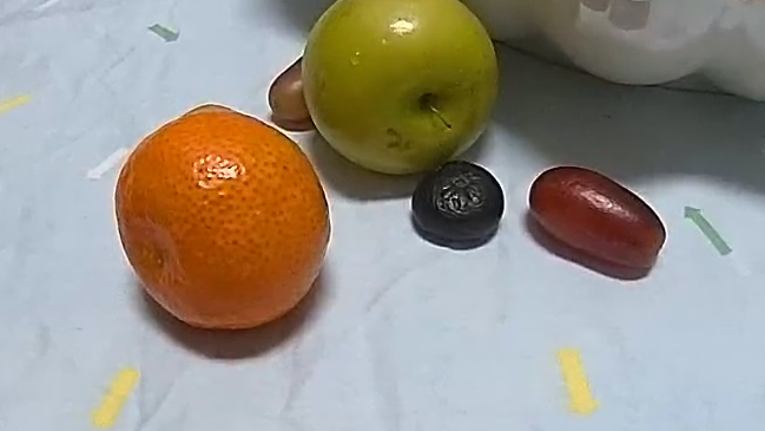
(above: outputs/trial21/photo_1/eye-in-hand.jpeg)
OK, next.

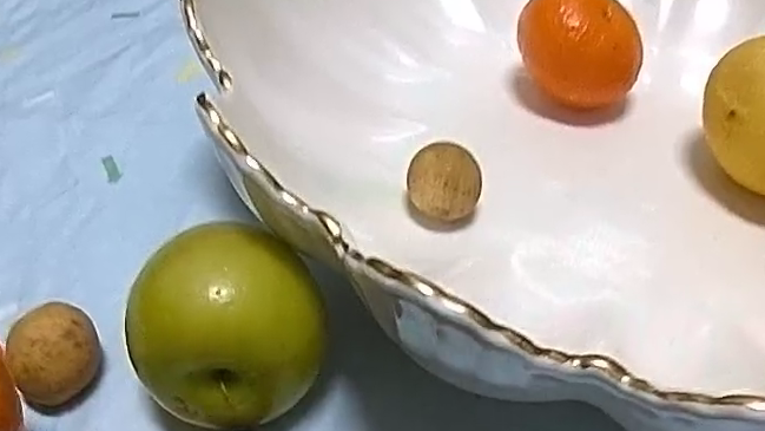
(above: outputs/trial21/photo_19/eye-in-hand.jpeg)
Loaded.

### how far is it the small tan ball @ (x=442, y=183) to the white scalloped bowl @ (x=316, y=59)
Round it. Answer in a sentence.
The small tan ball @ (x=442, y=183) and the white scalloped bowl @ (x=316, y=59) sit about 7 cm from each other.

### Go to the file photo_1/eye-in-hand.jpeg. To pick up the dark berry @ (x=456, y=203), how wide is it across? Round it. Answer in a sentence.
To grasp the dark berry @ (x=456, y=203), the gripper must open about 2 cm.

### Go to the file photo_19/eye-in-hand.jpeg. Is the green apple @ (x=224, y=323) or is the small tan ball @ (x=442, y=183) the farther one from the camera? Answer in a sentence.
Depth comparison of the green apple @ (x=224, y=323) and the small tan ball @ (x=442, y=183): the farther is the small tan ball.

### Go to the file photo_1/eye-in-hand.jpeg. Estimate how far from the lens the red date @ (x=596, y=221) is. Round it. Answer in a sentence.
The red date @ (x=596, y=221) lies at roughly 16 cm from the camera.

